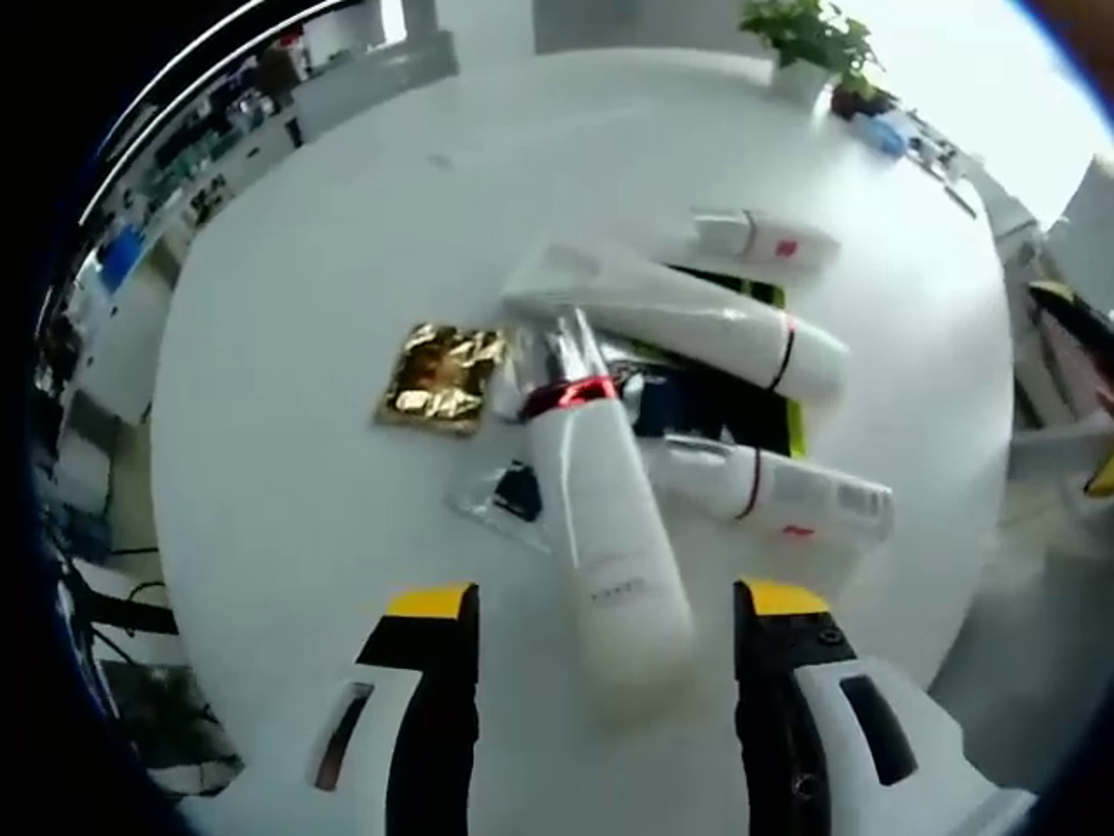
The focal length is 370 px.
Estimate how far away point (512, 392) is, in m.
0.180
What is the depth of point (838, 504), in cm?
13.3
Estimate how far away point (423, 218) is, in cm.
24.5
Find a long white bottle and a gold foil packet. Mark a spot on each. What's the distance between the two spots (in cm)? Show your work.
Long white bottle: pixel (604, 526), depth ≈ 11.9 cm
Gold foil packet: pixel (446, 364), depth ≈ 18.6 cm
Difference in the image plane ≈ 10.6 cm
Depth difference = 18.6 − 11.9 = 6.7 cm
Distance = √(difference in the image plane² + depth difference²) = √(10.6² + 6.7²) = 12.5 cm
